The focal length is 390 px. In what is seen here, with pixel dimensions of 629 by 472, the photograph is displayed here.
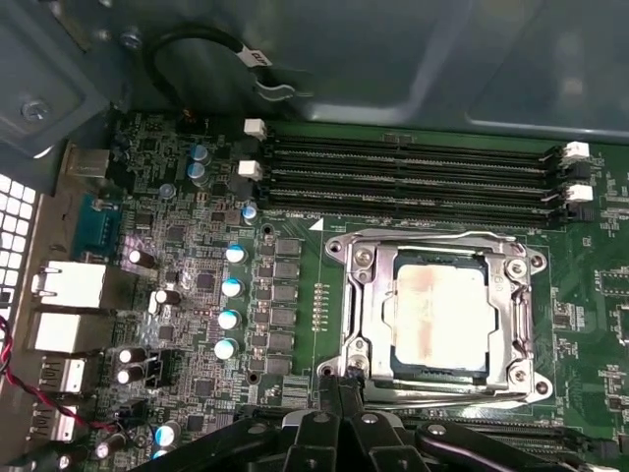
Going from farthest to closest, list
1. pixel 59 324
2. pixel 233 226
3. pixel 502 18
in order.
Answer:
pixel 233 226 → pixel 59 324 → pixel 502 18

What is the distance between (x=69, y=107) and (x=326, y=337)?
0.436 feet

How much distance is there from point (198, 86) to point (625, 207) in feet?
0.694

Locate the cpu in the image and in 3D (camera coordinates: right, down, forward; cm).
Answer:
[439, 317], at (5.5, 3.3, 16.9)

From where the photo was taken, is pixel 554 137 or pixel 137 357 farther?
pixel 554 137

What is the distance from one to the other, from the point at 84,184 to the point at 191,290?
0.218ft

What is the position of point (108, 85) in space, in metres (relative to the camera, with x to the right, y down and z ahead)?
(-0.075, -0.057, 0.141)

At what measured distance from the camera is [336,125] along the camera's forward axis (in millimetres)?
195

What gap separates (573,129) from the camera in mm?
188

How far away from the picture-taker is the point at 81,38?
0.398 ft

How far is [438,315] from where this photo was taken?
0.169 metres

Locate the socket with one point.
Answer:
(354, 296)

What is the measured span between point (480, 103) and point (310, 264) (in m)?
0.105

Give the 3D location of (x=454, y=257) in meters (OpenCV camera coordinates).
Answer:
(0.065, 0.007, 0.179)

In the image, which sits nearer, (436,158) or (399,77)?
(399,77)

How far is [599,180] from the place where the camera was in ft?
0.628

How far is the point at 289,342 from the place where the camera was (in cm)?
16.7

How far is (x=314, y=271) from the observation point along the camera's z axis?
0.592 feet

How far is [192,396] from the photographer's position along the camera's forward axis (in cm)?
16.9
